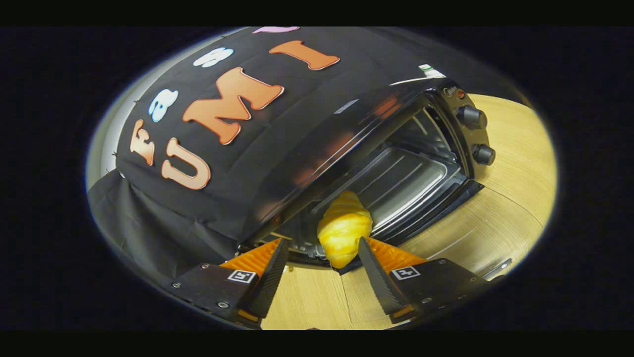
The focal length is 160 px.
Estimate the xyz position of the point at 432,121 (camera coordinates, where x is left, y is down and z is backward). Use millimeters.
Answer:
(-124, -81, -137)

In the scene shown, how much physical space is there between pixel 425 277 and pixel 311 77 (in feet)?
1.965

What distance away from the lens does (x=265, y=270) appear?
8.9 cm

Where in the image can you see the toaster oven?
[317,144]

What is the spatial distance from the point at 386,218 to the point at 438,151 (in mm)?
134

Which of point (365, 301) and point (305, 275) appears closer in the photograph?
point (365, 301)

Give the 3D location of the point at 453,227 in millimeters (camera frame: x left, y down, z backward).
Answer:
(-198, 73, -173)

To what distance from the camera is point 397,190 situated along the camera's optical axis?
0.757ft

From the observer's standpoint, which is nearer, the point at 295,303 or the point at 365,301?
the point at 365,301

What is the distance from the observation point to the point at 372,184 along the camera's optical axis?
285 millimetres

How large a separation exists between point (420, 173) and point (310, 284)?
1.135 feet

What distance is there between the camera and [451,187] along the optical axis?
6.94 inches

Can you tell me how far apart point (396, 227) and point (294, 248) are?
0.515 feet

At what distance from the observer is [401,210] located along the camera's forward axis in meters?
0.208

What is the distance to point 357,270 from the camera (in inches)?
9.99

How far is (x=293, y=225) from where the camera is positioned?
0.884ft

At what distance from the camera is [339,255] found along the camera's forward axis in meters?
0.178

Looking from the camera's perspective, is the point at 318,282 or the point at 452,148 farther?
the point at 318,282
